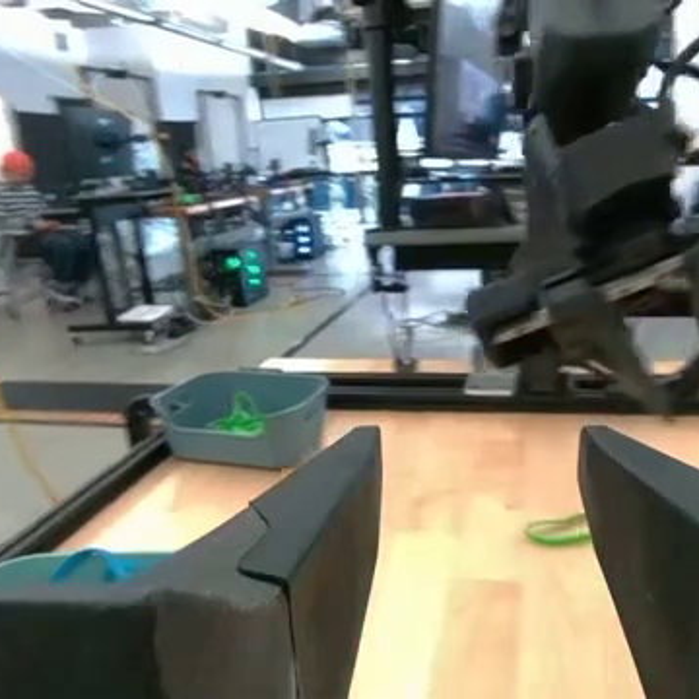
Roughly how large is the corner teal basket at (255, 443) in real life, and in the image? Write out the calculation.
True size ≈ 16.4 cm
Edge pixels: (155, 408), (323, 424)
Size in the image = √((323 − 155)² + (424 − 408)²) = 169 px
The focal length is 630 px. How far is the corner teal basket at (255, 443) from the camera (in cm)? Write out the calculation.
Distance from the camera = focal length × true size ÷ size in the image = 630 × 16.4 ÷ 169 = 61.1 cm
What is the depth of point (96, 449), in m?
2.730
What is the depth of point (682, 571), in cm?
7.4
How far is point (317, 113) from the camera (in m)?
5.210
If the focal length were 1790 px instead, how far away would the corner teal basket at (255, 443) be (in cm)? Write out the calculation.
Distance from the camera = focal length × true size ÷ size in the image = 1790 × 16.4 ÷ 169 = 173.7 cm
